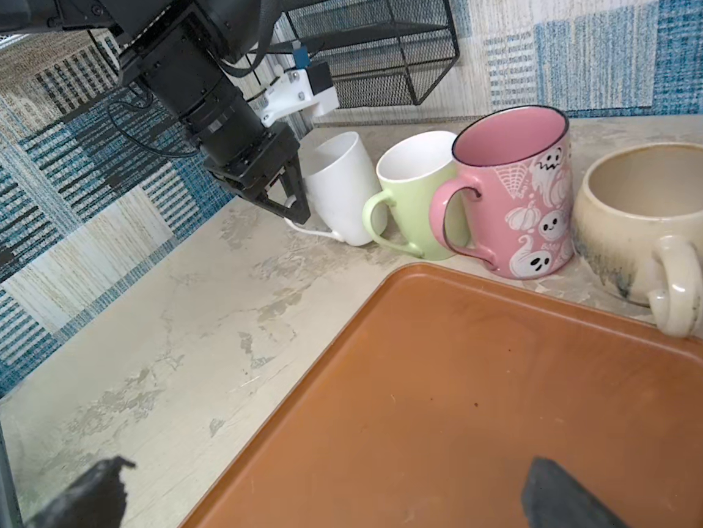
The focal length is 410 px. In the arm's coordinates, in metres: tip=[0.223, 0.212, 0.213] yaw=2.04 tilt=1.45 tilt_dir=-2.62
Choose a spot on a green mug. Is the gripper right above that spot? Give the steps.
Green mug: pixel (412, 191)
Where the gripper would land: below the picture
Gap right in the picture ≈ 0.050 m
Gap up in the picture ≈ 0.291 m
Picture right, in the arm's axes = (cos(yaw), sin(yaw)) = (cos(2.04), sin(2.04)) = (-0.452, 0.892)
Picture up, in the arm's axes = (-sin(yaw), cos(yaw)) = (-0.892, -0.452)
Move = gap right * picture right + gap up * picture up = 0.050 * (-0.452, 0.892) + 0.291 * (-0.892, -0.452) = (-0.282, -0.087) m
Target = tip + move = (0.223, 0.212) + (-0.282, -0.087) = (-0.059, 0.125) m
Length of the move = sqrt((-0.282)^2 + (-0.087)^2) = 0.295 m
Lined up (within 0.02 m)? 0.295 >= 0.02, so no
